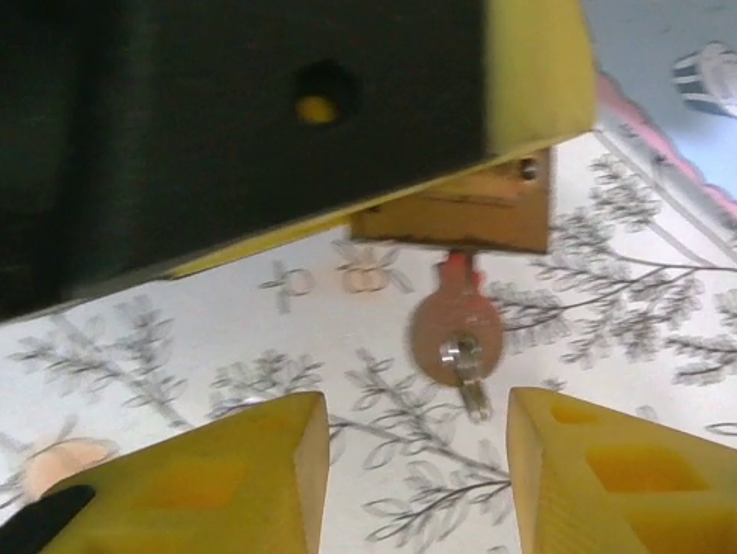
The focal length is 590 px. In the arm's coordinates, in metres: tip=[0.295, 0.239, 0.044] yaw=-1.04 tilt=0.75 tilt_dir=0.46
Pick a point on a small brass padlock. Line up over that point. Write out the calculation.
Small brass padlock: pixel (453, 205)
Spot straight below the gripper: (407, 411)
Offset right in the picture ~ 0.004 m
Offset up in the picture ~ 0.028 m
Picture right, in the arm's axes = (cos(yaw), sin(yaw)) = (cos(-1.04), sin(-1.04)) = (0.506, -0.862)
Picture up, in the arm's axes = (-sin(yaw), cos(yaw)) = (0.862, 0.506)
Move = offset right * picture right + offset up * picture up = 0.004 * (0.506, -0.862) + 0.028 * (0.862, 0.506) = (0.026, 0.011) m
New position = tip + move = (0.295, 0.239) + (0.026, 0.011) = (0.321, 0.250) m
Length of the move = sqrt(0.026**2 + 0.011**2) = 0.028 m
Lined up to begin with (within 0.02 m)? 0.028 >= 0.02, so no
